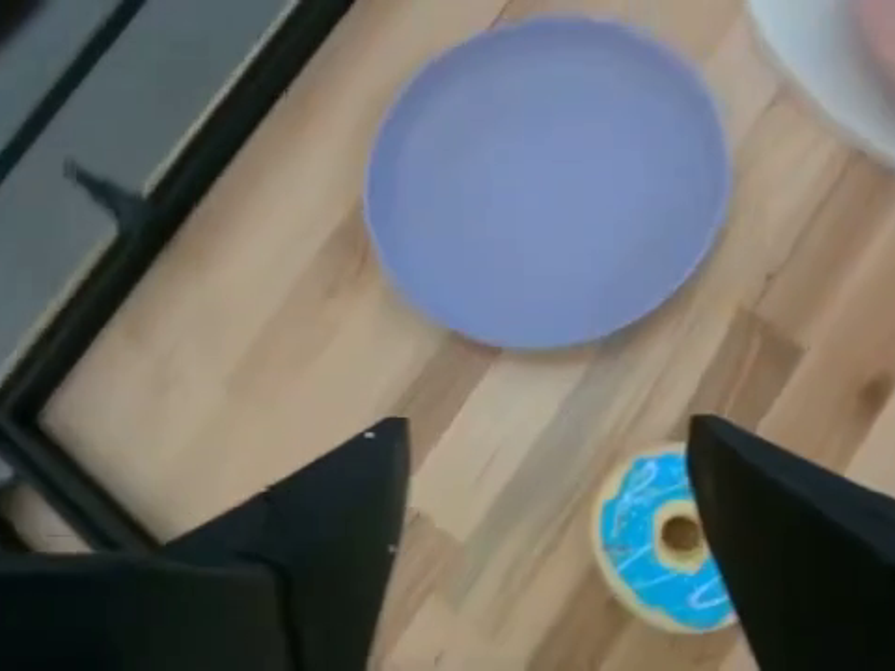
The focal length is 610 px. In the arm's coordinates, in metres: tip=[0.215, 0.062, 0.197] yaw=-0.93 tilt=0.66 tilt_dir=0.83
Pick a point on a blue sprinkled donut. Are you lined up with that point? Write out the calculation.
Blue sprinkled donut: at (657, 565)
Where the gripper would land if lowered straight down: (580, 503)
Error right in the picture ≈ 0.033 m
Error up in the picture ≈ -0.029 m
Picture right, in the arm's axes = (cos(yaw), sin(yaw)) = (cos(-0.93), sin(-0.93)) = (0.598, -0.802)
Picture up, in the arm's axes = (-sin(yaw), cos(yaw)) = (0.802, 0.598)
Move = error right × picture right + error up × picture up = 0.033 × (0.598, -0.802) + (-0.029) × (0.802, 0.598) = (-0.004, -0.044) m
New position = tip + move = (0.215, 0.062) + (-0.004, -0.044) = (0.211, 0.018) m
Length of the move = √((-0.004)² + (-0.044)²) = 0.044 m
Lined up (within 0.02 m)? 0.044 ≥ 0.02, so no
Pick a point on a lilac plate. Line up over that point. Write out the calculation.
Lilac plate: at (550, 176)
Where the gripper would land if lowered straight down: (580, 503)
Error right in the picture ≈ -0.010 m
Error up in the picture ≈ 0.179 m
Picture right, in the arm's axes = (cos(yaw), sin(yaw)) = (cos(-0.93), sin(-0.93)) = (0.598, -0.802)
Picture up, in the arm's axes = (-sin(yaw), cos(yaw)) = (0.802, 0.598)
Move = error right × picture right + error up × picture up = -0.010 × (0.598, -0.802) + 0.179 × (0.802, 0.598) = (0.138, 0.115) m
New position = tip + move = (0.215, 0.062) + (0.138, 0.115) = (0.353, 0.177) m
Length of the move = √(0.138² + 0.115²) = 0.180 m
Already lined up (within 0.02 m)? 0.180 ≥ 0.02, so no
